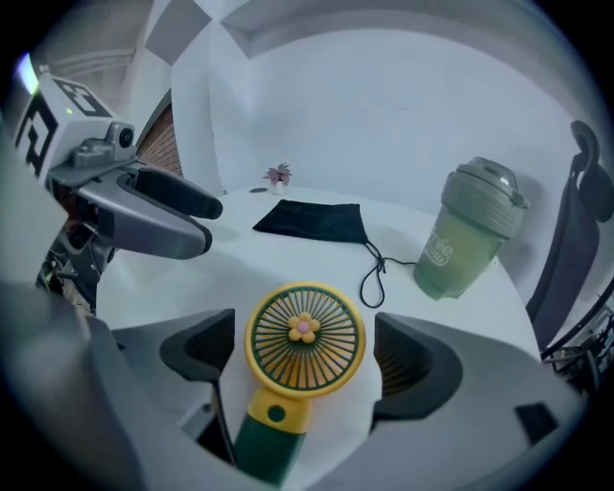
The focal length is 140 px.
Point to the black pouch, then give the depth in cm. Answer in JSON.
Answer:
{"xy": [312, 220], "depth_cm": 27.4}

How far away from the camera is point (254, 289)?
0.516 feet

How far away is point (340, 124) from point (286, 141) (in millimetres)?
213

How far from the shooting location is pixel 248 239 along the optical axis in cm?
23.6

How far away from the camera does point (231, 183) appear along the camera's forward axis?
1.727 ft

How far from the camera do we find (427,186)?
1.185ft

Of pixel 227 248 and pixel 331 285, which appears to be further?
pixel 227 248

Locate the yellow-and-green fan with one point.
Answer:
(303, 330)

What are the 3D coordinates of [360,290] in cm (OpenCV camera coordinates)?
(6.1, 5.4, 15.5)

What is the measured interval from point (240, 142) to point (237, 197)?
0.272 meters

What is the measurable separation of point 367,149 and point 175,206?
0.499 metres

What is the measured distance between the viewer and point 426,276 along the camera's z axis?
0.453 ft

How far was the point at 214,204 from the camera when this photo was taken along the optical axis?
0.138 metres

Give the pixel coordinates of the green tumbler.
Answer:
[469,236]

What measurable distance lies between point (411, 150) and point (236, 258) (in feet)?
1.726

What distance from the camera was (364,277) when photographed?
170 millimetres

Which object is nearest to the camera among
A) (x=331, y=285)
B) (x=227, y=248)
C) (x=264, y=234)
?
(x=331, y=285)

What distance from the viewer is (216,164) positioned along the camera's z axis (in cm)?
45.3

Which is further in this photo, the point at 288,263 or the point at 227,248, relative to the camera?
the point at 227,248

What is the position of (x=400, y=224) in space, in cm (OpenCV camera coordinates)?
(20.0, -3.8, 27.7)
